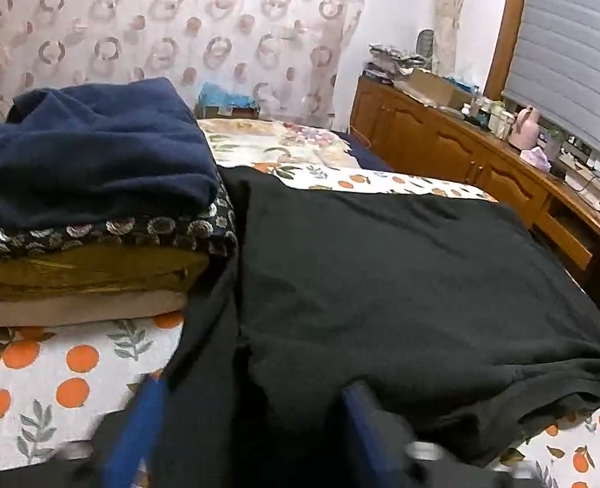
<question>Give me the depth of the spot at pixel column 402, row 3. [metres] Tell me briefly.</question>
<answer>About 1.86 m.</answer>
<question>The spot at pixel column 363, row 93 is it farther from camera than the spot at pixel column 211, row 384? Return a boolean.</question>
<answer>True</answer>
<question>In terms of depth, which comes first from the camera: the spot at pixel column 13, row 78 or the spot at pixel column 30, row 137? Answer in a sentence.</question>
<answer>The spot at pixel column 30, row 137 sits closer.</answer>
